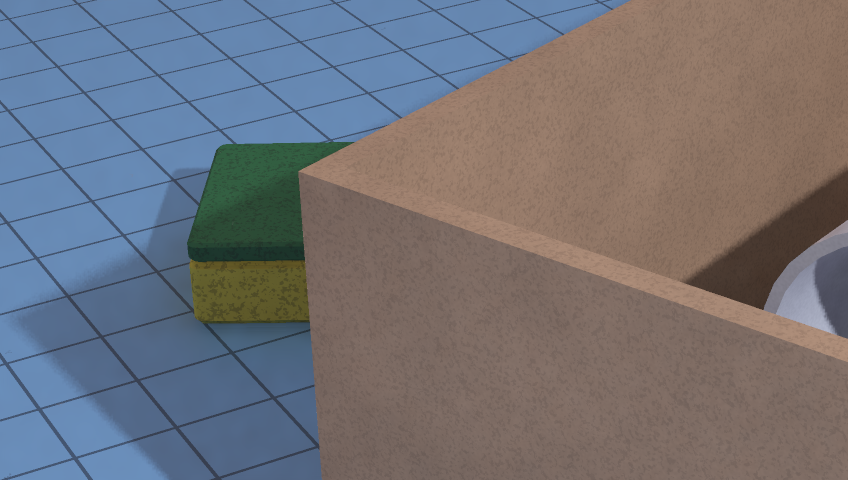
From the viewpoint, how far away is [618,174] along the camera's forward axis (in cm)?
52.5

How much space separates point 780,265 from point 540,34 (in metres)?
0.24

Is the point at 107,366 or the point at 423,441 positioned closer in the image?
the point at 423,441

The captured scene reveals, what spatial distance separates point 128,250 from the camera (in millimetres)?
679

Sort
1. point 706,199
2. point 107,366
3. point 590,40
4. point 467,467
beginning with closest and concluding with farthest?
point 467,467
point 590,40
point 706,199
point 107,366

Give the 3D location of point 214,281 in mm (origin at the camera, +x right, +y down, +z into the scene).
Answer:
(-60, 12, 627)

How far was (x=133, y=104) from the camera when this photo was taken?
779 mm

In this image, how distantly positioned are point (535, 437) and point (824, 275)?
3.68 inches

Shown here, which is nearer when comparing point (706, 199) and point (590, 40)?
point (590, 40)

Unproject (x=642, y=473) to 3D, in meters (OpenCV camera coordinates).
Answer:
(0.041, 0.044, 0.413)

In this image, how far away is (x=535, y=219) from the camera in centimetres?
50.3

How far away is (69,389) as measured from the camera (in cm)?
60.7

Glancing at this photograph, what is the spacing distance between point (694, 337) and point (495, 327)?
48 millimetres

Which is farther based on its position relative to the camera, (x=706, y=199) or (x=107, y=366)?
(x=107, y=366)

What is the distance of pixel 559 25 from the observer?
828 mm

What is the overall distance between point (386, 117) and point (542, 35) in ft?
0.29

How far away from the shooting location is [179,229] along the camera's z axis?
0.69 meters

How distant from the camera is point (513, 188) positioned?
0.49 meters

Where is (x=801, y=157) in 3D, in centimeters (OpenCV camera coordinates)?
(10.1, -2.2, 59.2)

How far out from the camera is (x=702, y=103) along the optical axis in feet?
1.79

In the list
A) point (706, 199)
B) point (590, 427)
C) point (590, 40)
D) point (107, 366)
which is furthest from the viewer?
point (107, 366)

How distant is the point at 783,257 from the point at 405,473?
179 millimetres

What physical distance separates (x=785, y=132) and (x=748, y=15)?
44 millimetres
